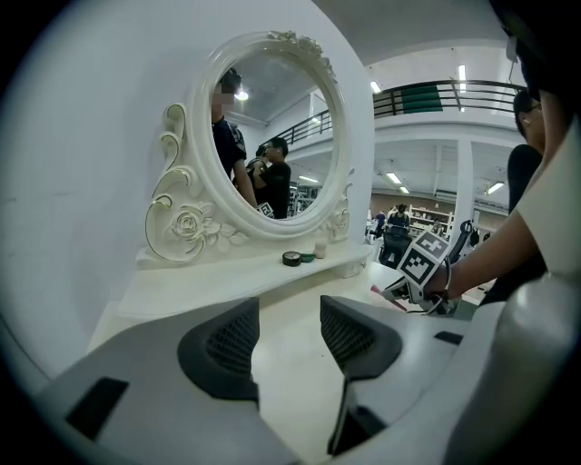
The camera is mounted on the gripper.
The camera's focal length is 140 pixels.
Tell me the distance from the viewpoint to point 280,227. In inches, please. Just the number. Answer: 14.2
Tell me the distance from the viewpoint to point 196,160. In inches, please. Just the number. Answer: 8.3
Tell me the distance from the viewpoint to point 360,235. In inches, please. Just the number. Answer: 30.9
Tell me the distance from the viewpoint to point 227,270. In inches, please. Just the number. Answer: 10.9
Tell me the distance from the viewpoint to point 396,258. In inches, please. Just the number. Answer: 86.0
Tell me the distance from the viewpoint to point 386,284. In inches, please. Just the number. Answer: 16.3
